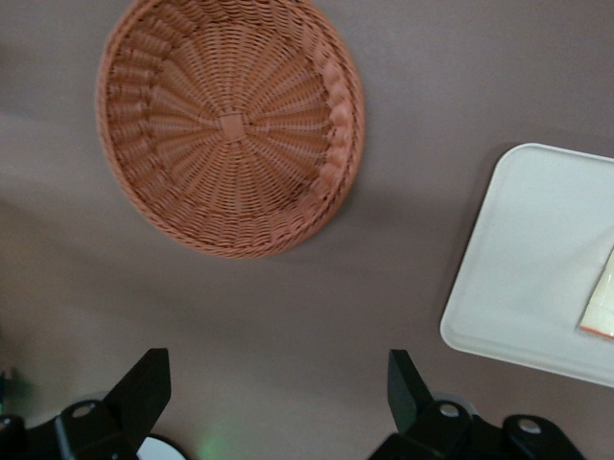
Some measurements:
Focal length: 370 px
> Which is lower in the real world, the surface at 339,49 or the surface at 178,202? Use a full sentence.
Of the surface at 339,49 and the surface at 178,202, the surface at 178,202 is lower.
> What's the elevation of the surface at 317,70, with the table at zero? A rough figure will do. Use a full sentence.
Measured up from the table, the surface at 317,70 is at 15 mm.
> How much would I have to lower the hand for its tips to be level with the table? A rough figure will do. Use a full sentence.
The tool tip's height over the table is 306 mm.
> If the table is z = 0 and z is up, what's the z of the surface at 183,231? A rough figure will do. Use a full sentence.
The surface at 183,231 is 46 mm above the table.
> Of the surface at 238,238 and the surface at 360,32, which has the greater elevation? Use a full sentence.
Of the surface at 238,238 and the surface at 360,32, the surface at 238,238 is higher.
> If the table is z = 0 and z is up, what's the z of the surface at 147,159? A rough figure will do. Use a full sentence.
Relative to the table, the height of the surface at 147,159 is 21 mm.
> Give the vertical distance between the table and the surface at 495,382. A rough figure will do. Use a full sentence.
The surface at 495,382 is 0 mm above the table.
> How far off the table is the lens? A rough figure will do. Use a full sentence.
The camera is 441 mm above the table.
